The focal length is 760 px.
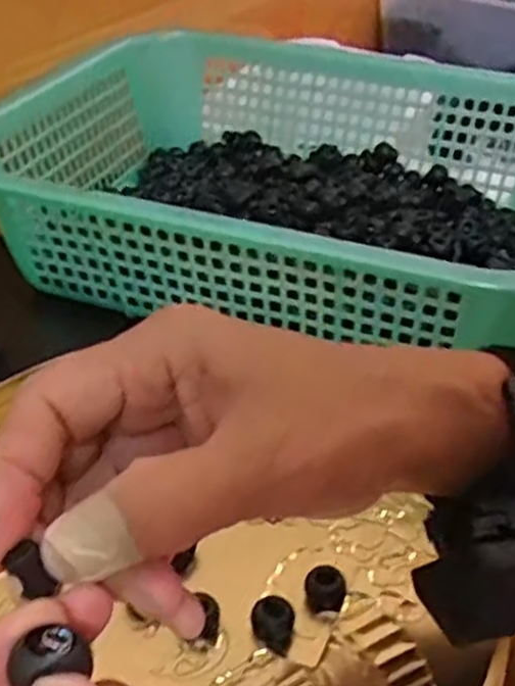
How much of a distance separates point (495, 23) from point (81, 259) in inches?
29.30

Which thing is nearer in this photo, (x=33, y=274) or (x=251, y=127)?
(x=33, y=274)

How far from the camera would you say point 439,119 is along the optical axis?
0.62 metres

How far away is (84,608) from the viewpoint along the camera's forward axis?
180 millimetres

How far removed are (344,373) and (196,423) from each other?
0.04 metres

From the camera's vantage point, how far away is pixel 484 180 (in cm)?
62.1

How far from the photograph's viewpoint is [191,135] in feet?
2.28

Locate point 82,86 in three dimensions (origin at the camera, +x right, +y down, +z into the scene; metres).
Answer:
(-0.133, -0.193, 0.598)

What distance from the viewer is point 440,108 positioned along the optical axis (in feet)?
2.02

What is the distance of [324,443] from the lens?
0.20 m

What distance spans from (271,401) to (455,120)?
0.48 meters

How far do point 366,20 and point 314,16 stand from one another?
9.3cm

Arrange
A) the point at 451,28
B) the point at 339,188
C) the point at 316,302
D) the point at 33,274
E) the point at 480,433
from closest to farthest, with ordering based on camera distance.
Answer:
the point at 480,433 → the point at 316,302 → the point at 33,274 → the point at 339,188 → the point at 451,28

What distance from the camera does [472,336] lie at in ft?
1.29

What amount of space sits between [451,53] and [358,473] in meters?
0.99

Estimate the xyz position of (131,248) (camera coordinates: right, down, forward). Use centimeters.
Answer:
(-7.3, -5.4, 45.0)

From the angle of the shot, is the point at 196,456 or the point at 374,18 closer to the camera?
the point at 196,456

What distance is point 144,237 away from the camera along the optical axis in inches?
17.17

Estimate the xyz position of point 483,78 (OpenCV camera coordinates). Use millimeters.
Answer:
(173, -201, 600)

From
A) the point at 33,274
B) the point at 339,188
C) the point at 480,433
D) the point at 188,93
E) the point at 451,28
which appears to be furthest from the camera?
the point at 451,28

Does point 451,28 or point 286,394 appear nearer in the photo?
point 286,394

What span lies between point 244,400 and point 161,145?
21.06 inches

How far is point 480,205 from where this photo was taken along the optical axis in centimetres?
60.7
